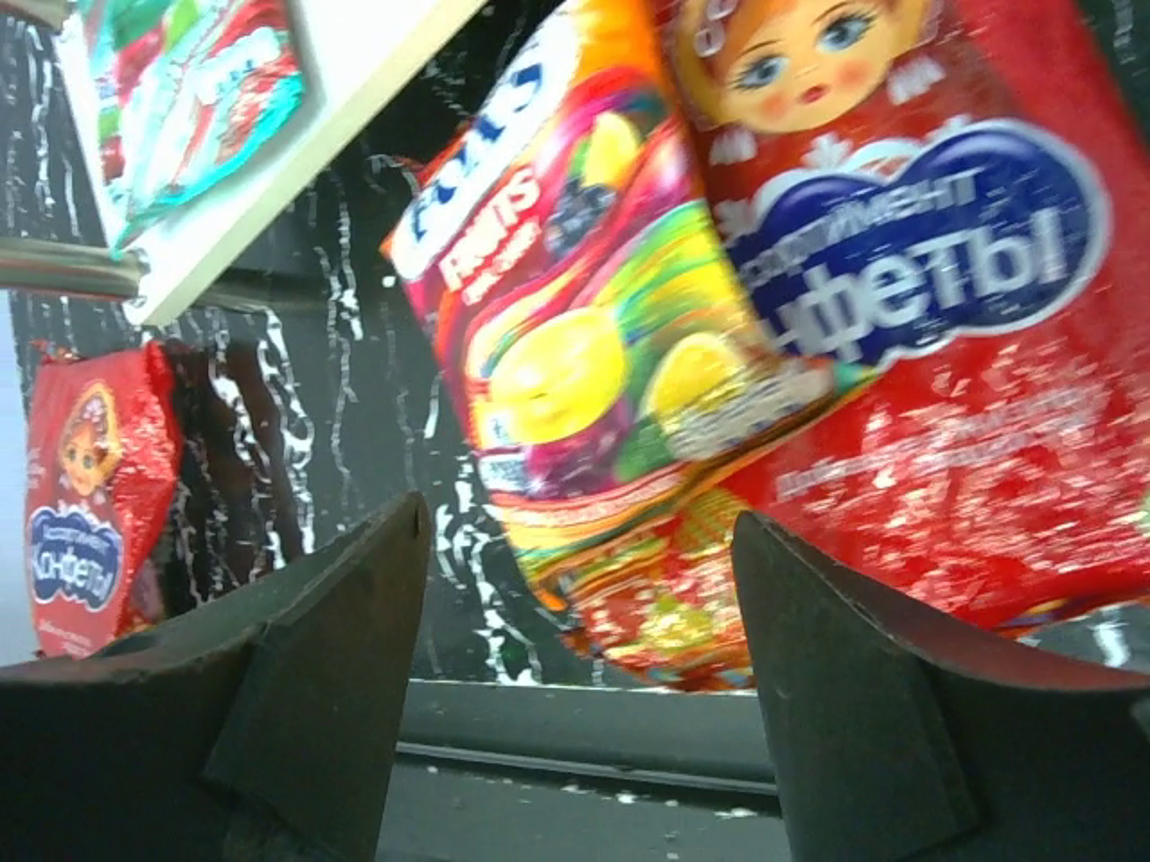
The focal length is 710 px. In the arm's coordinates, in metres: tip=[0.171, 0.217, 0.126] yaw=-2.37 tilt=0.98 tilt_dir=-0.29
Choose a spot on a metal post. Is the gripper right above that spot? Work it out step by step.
Metal post: at (33, 264)
Spot straight below the gripper: (676, 503)
Error right in the picture ≈ -0.288 m
Error up in the picture ≈ 0.087 m
Picture right, in the arm's axes = (cos(yaw), sin(yaw)) = (cos(-2.37), sin(-2.37)) = (-0.717, -0.697)
Picture up, in the arm's axes = (-sin(yaw), cos(yaw)) = (0.697, -0.717)
Move = error right · picture right + error up · picture up = -0.288 · (-0.717, -0.697) + 0.087 · (0.697, -0.717) = (0.267, 0.138) m
Goal = tip + move = (0.171, 0.217) + (0.267, 0.138) = (0.438, 0.355) m
Distance to move = √(0.267² + 0.138²) = 0.301 m
Lined up (within 0.02 m)? 0.301 ≥ 0.02, so no
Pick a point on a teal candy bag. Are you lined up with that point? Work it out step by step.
Teal candy bag: at (198, 79)
Spot straight below the gripper: (676, 503)
Error right in the picture ≈ -0.186 m
Error up in the picture ≈ 0.149 m
Picture right, in the arm's axes = (cos(yaw), sin(yaw)) = (cos(-2.37), sin(-2.37)) = (-0.717, -0.697)
Picture up, in the arm's axes = (-sin(yaw), cos(yaw)) = (0.697, -0.717)
Move = error right · picture right + error up · picture up = -0.186 · (-0.717, -0.697) + 0.149 · (0.697, -0.717) = (0.237, 0.023) m
Goal = tip + move = (0.171, 0.217) + (0.237, 0.023) = (0.408, 0.240) m
Distance to move = √(0.237² + 0.023²) = 0.238 m
Lined up (within 0.02 m)? 0.238 ≥ 0.02, so no
